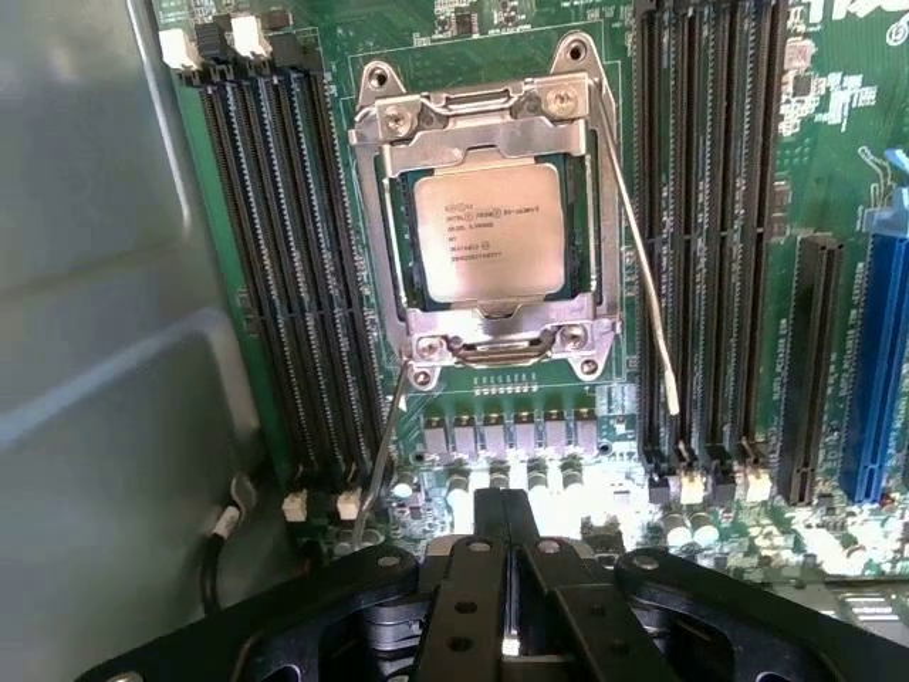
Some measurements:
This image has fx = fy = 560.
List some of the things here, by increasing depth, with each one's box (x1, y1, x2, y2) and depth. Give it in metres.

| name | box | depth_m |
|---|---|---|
| black memory slot | [702, 3, 747, 446] | 0.147 |
| black memory slot | [635, 0, 662, 467] | 0.149 |
| black memory slot | [666, 7, 706, 445] | 0.150 |
| metal cpu socket bracket | [349, 31, 621, 391] | 0.151 |
| black expansion slot | [777, 234, 844, 504] | 0.156 |
| black memory slot | [734, 0, 788, 440] | 0.156 |
| blue expansion slot | [839, 234, 909, 503] | 0.162 |
| silver cpu processor | [349, 31, 621, 391] | 0.163 |
| black expansion slot | [199, 64, 381, 490] | 0.167 |
| green motherboard | [155, 0, 909, 581] | 0.168 |
| black memory slot | [200, 84, 318, 469] | 0.171 |
| black cable | [199, 504, 240, 617] | 0.178 |
| black memory slot | [254, 75, 364, 489] | 0.179 |
| black memory slot | [307, 72, 382, 453] | 0.192 |
| silver capacitor | [690, 512, 720, 547] | 0.195 |
| silver capacitor | [562, 469, 584, 492] | 0.195 |
| silver capacitor | [662, 513, 692, 548] | 0.196 |
| silver capacitor | [392, 472, 415, 500] | 0.201 |

